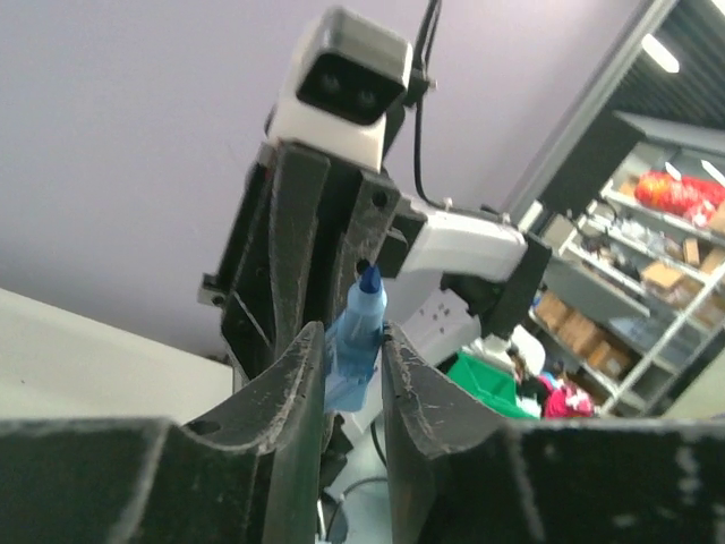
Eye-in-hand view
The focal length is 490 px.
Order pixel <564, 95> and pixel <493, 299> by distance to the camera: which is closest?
Pixel <493, 299>.
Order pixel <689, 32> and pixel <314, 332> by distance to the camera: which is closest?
Pixel <314, 332>.
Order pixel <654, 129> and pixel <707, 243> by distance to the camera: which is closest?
Pixel <707, 243>.
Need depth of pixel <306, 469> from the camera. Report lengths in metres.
0.098 meters.
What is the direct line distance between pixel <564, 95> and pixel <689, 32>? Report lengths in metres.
3.495 meters.
